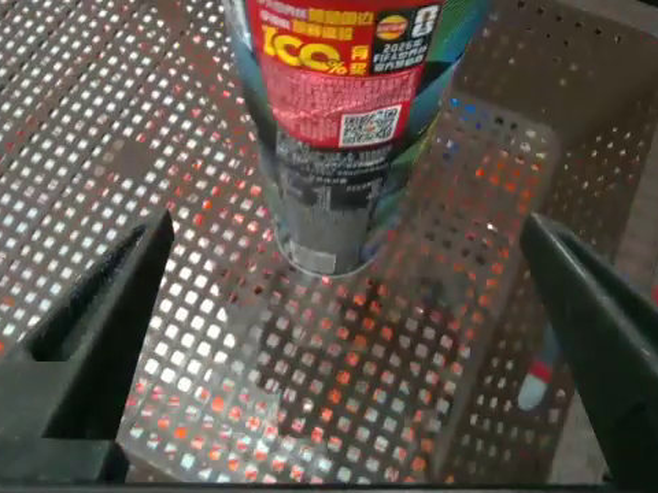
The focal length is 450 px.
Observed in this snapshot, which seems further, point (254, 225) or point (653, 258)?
point (254, 225)

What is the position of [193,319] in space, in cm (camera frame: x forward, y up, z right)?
(26.0, -4.3, -8.0)

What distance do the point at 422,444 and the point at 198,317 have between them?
144mm

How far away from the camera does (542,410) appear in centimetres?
19.8

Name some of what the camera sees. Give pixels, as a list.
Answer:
- can [339, 123]

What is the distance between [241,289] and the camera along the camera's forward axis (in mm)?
266

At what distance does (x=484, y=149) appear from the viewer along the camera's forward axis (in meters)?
0.295

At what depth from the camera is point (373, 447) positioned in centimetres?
24.2

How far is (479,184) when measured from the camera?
11.40 inches

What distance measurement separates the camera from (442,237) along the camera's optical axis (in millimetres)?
279

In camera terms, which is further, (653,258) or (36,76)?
(36,76)

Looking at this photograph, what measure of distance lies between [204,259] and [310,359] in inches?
3.42

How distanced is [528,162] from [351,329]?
0.510 ft

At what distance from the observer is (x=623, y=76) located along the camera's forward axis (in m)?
0.257

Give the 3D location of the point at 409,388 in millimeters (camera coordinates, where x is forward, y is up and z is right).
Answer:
(252, -79, 44)

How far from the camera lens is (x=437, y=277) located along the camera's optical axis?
0.891ft

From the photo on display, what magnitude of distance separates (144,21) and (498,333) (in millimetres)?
318
